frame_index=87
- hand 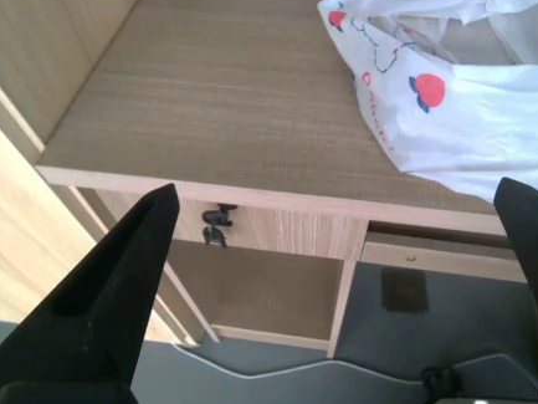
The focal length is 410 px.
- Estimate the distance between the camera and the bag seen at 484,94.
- About 11.3 in.
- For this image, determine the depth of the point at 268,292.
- About 36.9 in.
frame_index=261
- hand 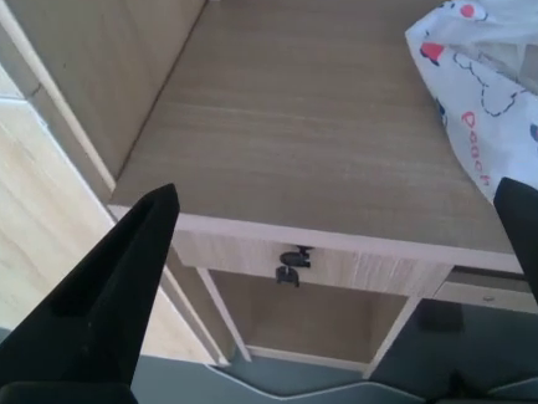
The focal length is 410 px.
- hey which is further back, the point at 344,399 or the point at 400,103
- The point at 344,399.
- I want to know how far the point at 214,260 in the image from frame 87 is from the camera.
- About 35.2 in.
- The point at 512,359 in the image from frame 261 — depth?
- About 36.3 in.
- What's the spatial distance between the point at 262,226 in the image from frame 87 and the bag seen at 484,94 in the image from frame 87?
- About 10.2 in.
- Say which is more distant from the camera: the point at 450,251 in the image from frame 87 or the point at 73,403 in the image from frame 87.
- The point at 450,251 in the image from frame 87.
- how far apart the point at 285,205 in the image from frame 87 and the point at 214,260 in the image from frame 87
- About 21.3 in.
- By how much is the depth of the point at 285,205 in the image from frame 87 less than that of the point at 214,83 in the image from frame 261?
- 3.1 in.
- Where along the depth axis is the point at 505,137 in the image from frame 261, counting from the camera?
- About 12.0 in.
